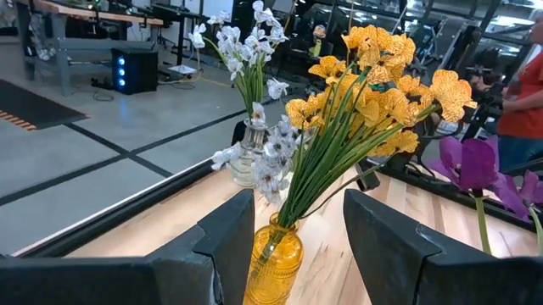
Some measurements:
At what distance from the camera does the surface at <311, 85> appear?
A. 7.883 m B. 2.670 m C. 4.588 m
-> C
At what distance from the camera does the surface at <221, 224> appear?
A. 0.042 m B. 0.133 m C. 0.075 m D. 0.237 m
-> C
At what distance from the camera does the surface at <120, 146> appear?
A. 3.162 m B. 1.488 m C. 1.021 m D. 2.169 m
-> D
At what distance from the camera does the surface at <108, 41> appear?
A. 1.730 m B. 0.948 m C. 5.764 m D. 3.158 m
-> D
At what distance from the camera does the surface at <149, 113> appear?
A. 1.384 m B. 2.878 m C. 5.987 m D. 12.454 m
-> B
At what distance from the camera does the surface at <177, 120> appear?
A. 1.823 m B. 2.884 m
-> B
